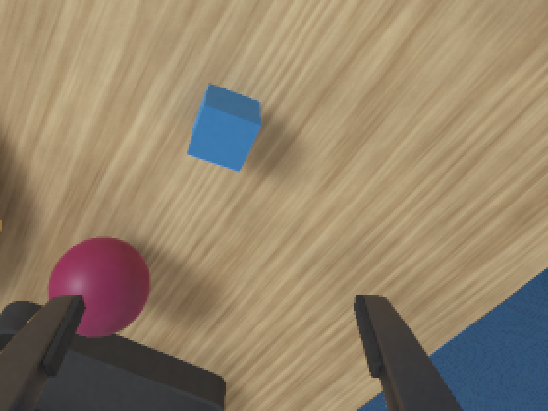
Question: How far off are the gripper fingertips from the block near 224,128?
Answer: 10.0 centimetres.

Question: I need to center on the ball. Shift left or right?
Answer: Left.

Question: How far away along the pointing direction is the ball from the gripper fingertips?
Answer: 8.5 centimetres.

Question: Camera frame question: should the TCP go up or down to point at the tray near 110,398?
Answer: Down.

Question: Distance from the end of the fingers to pixel 515,69, please.
Answer: 19.0 centimetres.

Question: How much lateral travel brings the tool tip in line with the tray?
Answer: Left: 11.1 centimetres.

